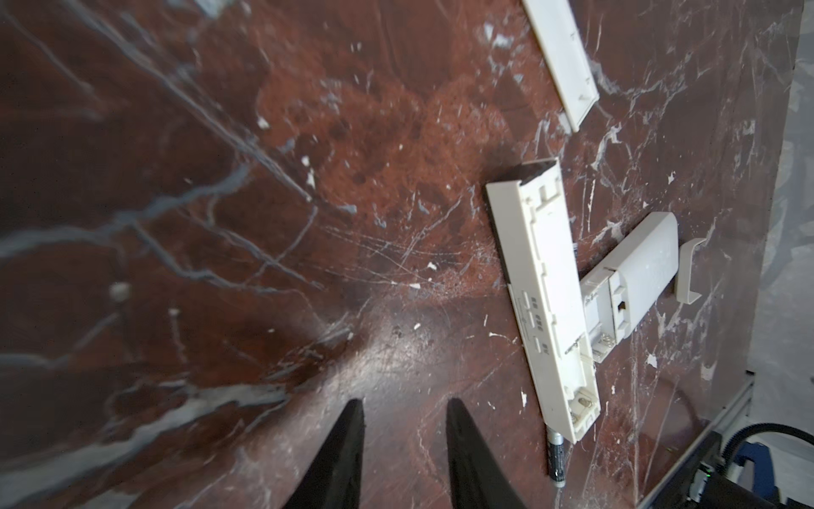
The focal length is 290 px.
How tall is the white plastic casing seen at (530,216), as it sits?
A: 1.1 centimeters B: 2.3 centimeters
B: 2.3 centimeters
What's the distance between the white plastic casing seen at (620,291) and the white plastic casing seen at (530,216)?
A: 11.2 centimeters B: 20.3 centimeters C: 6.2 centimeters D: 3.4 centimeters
A: 11.2 centimeters
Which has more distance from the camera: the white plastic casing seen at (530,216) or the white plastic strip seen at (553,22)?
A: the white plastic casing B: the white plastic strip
B: the white plastic strip
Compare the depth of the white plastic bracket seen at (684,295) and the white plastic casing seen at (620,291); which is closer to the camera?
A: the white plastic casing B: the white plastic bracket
A: the white plastic casing
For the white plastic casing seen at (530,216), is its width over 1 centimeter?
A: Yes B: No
A: Yes
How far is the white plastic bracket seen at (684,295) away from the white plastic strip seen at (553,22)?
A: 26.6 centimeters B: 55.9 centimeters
A: 26.6 centimeters
